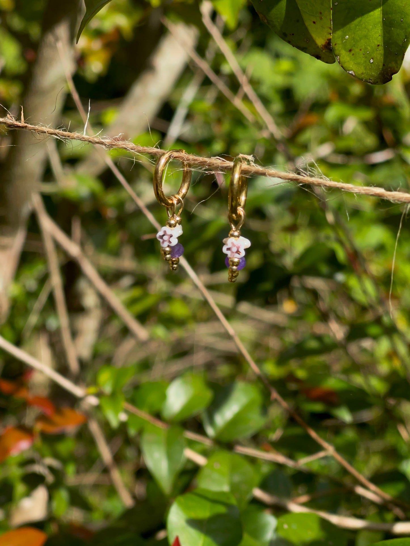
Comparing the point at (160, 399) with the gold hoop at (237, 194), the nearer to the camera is the gold hoop at (237, 194).
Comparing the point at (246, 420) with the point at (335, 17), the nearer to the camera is the point at (335, 17).
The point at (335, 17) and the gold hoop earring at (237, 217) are 6 cm apart.
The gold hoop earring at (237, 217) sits 18 cm from the camera.
